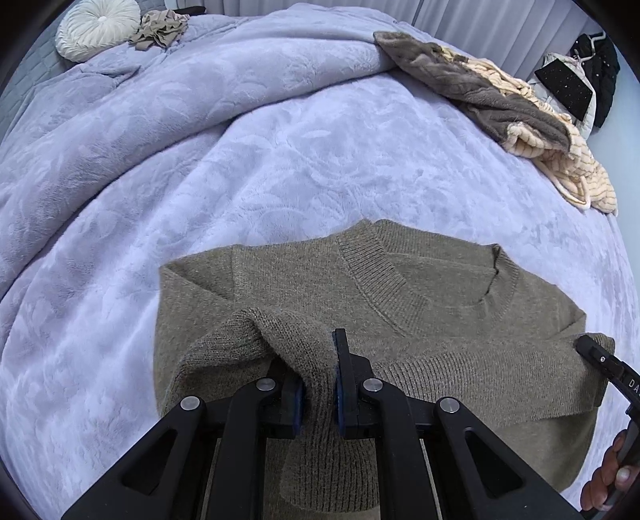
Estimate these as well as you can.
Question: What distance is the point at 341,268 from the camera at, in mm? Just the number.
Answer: 168

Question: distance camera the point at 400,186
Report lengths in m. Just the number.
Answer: 0.205

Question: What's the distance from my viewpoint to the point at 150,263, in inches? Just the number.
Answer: 6.2

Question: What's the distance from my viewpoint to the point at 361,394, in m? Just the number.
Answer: 0.075

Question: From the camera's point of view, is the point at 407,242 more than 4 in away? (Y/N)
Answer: Y

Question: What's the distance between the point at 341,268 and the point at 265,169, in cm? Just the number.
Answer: 11.2

